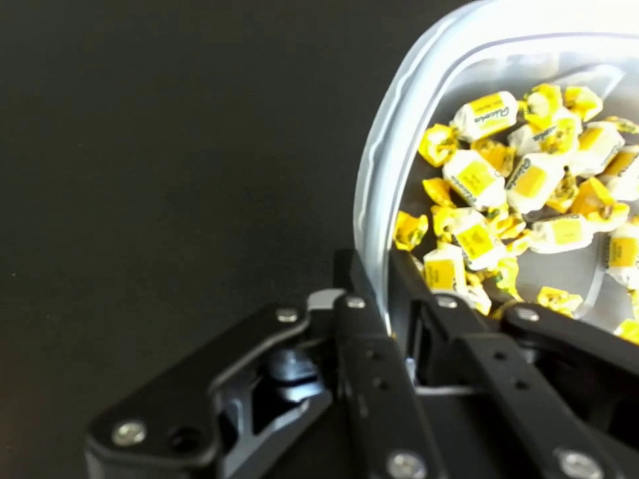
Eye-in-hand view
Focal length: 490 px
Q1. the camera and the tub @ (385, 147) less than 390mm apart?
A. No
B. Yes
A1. B. Yes

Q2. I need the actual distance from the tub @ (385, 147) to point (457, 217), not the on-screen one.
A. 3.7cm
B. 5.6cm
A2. B. 5.6cm

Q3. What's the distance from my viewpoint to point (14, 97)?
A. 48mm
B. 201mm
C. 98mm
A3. B. 201mm

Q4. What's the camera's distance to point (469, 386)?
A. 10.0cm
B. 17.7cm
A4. A. 10.0cm

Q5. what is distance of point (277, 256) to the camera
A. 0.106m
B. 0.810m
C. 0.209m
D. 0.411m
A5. C. 0.209m

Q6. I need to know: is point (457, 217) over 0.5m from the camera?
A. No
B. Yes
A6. A. No

